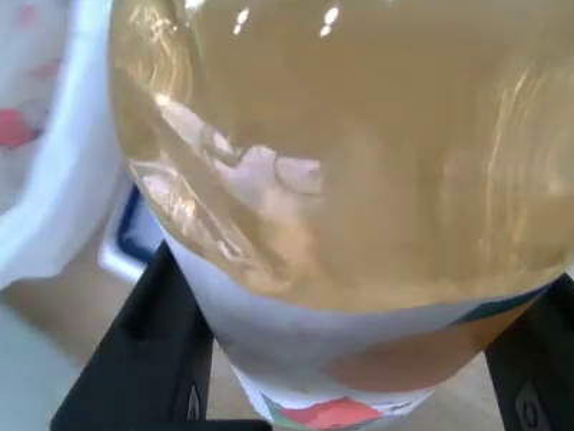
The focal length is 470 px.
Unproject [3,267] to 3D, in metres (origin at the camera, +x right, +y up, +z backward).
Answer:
(-0.164, -0.030, -0.273)

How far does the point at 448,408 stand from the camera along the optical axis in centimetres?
23.3

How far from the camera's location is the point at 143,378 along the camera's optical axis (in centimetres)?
7.5

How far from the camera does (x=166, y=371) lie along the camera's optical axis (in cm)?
7.6

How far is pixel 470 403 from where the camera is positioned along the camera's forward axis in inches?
9.10

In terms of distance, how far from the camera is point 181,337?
8.3 cm

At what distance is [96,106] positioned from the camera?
28.3 centimetres

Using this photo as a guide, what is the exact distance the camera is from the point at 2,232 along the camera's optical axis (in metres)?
0.268

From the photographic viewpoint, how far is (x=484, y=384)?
0.233 meters

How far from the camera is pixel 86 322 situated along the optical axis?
31.1cm

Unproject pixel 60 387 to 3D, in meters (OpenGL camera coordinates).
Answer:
(-0.151, -0.115, -0.313)
